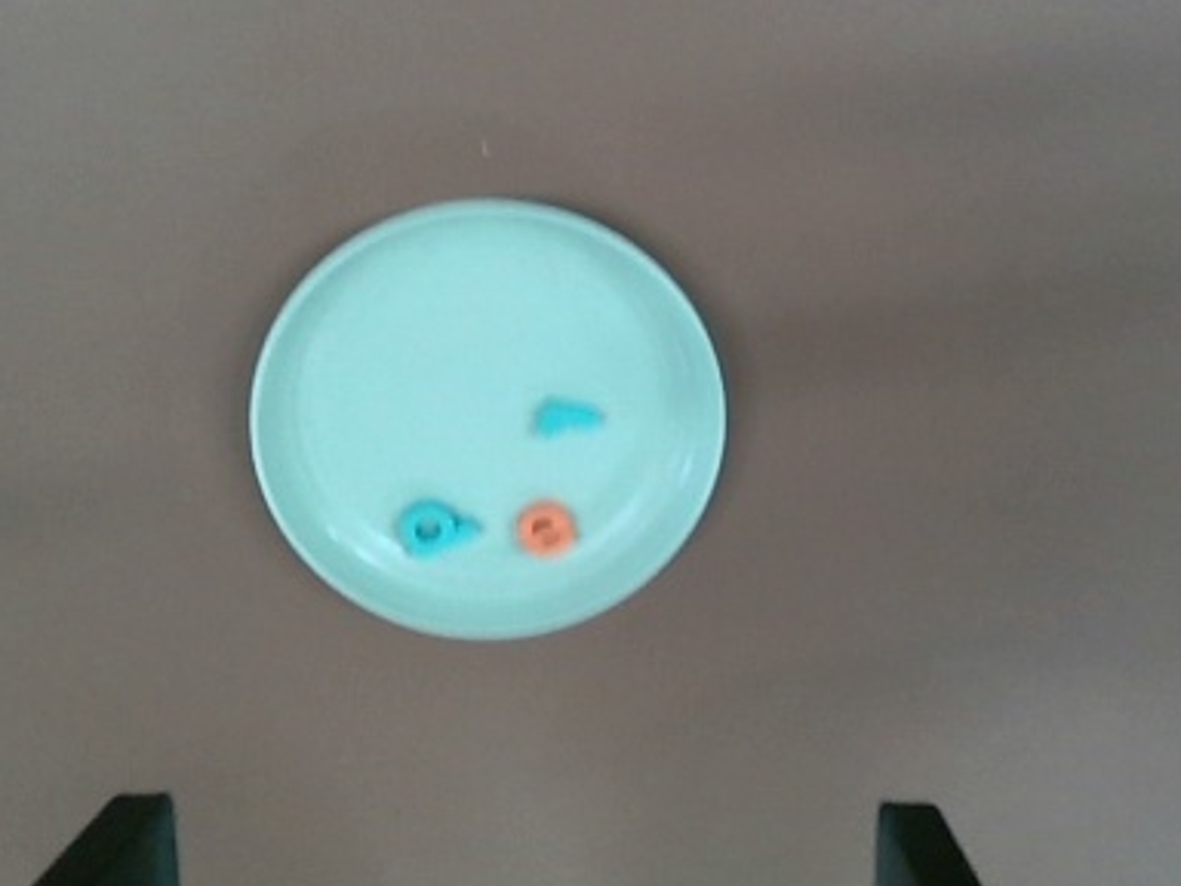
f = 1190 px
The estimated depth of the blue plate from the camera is 51.8 centimeters.
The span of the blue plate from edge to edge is 19.8 centimeters.
